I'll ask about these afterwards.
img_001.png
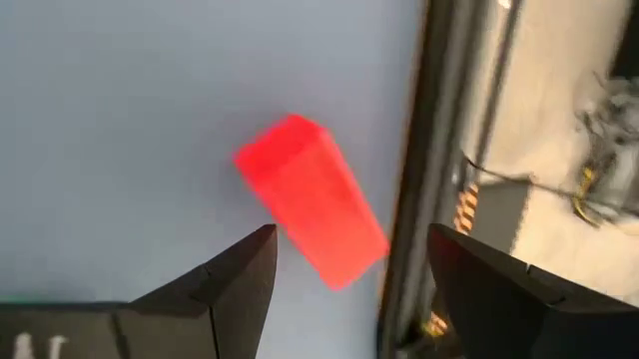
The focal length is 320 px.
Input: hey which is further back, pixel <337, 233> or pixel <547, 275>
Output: pixel <337, 233>
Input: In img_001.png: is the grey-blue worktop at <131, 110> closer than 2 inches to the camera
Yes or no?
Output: no
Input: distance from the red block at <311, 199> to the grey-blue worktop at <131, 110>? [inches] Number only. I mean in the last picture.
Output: 2
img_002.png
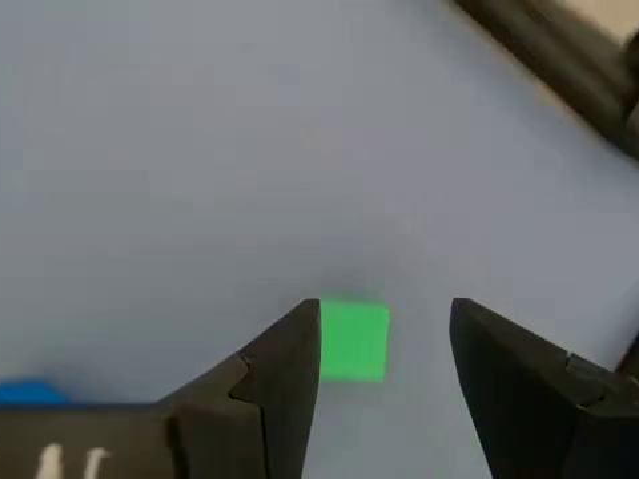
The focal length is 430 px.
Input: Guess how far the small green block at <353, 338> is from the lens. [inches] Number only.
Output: 6
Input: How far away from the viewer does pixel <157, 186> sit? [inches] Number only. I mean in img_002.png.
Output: 7
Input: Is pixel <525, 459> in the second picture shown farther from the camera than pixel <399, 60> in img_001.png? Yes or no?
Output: no
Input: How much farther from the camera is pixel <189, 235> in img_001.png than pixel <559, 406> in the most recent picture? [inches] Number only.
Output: 2
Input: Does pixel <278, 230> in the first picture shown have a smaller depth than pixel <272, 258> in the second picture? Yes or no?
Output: yes
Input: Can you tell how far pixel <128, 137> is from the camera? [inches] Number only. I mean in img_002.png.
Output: 7
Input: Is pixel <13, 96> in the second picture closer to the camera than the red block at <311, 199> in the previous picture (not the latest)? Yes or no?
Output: no
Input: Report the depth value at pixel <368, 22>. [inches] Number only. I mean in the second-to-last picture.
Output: 5
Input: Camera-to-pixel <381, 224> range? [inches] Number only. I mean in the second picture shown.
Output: 7
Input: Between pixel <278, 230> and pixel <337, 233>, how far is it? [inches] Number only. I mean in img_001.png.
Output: 1
